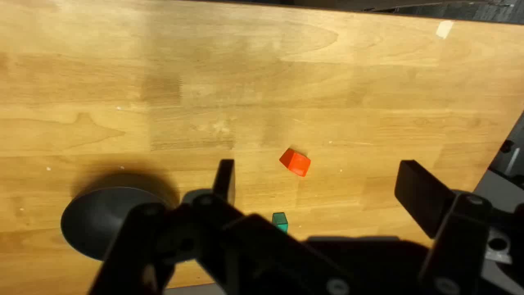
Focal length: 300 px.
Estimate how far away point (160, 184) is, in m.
0.52
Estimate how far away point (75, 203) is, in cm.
44.4
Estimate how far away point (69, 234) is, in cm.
46.4
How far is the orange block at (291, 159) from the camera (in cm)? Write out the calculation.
True span ≈ 5.1 cm
Opposite edges: (282, 155), (308, 168)
Span in the image = √((308 - 282)² + (168 - 155)²) = 29 px
Depth = focal length · true span / span in the image = 300 · 5.1 / 29 = 52.8 cm
